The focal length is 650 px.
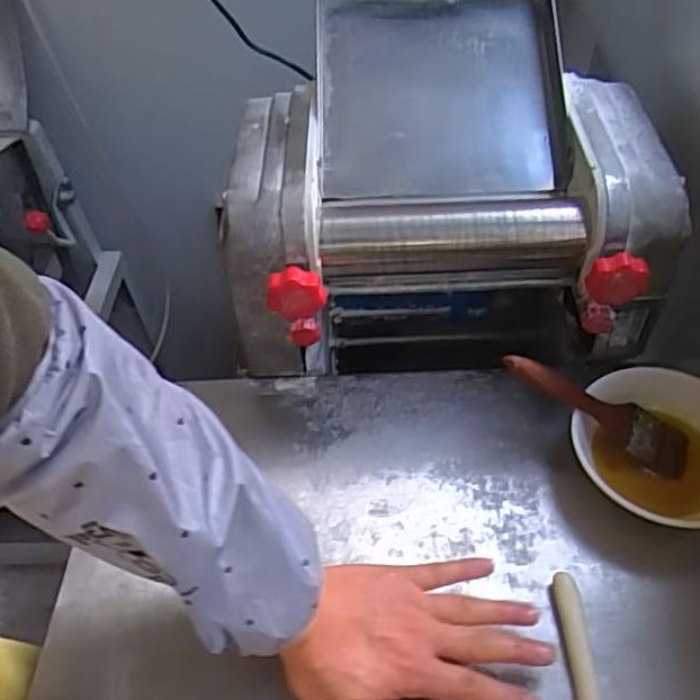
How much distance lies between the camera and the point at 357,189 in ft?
1.942

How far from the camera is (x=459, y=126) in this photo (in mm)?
615

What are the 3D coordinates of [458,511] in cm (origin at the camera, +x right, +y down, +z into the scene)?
(9.1, 13.6, 54.2)

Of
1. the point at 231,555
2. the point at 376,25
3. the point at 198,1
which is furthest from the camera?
the point at 198,1

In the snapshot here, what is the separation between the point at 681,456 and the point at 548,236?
0.219 m

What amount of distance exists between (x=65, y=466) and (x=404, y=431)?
0.335 metres

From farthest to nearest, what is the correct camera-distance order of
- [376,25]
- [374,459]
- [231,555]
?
[376,25]
[374,459]
[231,555]

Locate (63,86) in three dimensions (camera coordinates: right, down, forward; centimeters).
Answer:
(-46.0, -42.5, 108.5)

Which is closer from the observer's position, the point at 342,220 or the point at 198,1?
the point at 342,220

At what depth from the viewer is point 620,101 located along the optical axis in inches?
23.14

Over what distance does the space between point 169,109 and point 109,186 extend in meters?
0.288

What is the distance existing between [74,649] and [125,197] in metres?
0.963

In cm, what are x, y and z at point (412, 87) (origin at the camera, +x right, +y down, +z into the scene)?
(6.1, -25.4, 63.5)

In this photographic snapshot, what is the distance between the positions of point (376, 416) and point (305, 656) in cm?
23.8

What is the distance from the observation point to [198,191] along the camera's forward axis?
3.986 ft

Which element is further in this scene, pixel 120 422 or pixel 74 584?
pixel 74 584

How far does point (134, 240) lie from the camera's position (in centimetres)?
137.5

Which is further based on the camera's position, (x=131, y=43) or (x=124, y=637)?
(x=131, y=43)

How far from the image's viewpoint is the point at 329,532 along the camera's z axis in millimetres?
534

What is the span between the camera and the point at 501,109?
2.015ft

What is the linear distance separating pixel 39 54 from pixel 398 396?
852 millimetres

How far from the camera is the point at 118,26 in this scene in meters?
0.922

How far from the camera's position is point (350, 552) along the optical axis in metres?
0.527
